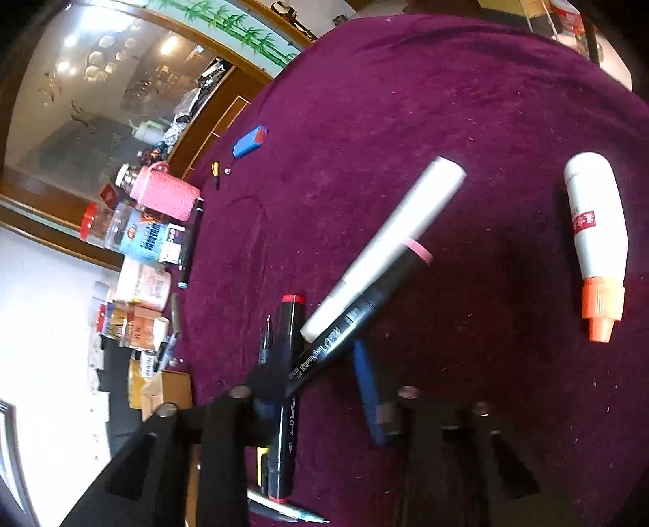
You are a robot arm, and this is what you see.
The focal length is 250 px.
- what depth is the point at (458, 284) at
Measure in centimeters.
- About 10.1 cm.
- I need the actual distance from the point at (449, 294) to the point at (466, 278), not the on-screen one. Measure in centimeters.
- About 1.1 cm.
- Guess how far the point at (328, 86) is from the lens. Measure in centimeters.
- About 24.0 cm.
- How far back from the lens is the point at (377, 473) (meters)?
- About 0.096 m.
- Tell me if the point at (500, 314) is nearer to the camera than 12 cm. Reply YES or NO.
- YES.
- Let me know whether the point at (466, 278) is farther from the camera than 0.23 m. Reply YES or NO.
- NO.
